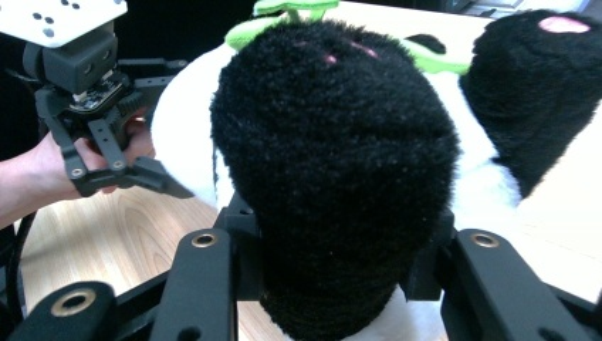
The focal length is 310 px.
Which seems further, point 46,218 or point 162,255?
point 46,218

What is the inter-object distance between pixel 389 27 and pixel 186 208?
0.37 meters

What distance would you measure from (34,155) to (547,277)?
0.38 m

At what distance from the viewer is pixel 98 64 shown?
7.97 inches

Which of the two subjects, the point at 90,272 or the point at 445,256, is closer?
the point at 445,256

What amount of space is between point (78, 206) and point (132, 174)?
0.26 m

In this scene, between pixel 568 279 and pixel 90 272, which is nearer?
pixel 568 279

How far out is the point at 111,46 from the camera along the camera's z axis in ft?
0.67

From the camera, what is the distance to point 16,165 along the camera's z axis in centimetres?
24.2

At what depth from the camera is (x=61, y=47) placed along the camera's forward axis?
0.614ft

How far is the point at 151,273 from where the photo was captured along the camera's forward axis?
287 mm

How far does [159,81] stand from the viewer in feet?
0.79

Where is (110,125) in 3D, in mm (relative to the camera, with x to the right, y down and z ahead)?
(-128, -30, 207)

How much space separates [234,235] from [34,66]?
205 millimetres

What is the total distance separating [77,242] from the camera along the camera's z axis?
0.34m

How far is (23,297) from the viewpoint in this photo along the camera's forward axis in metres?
0.32

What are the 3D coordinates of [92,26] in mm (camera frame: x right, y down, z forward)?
(-127, -88, 188)

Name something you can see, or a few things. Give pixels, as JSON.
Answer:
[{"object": "thick black leg", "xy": [334, 176]}]
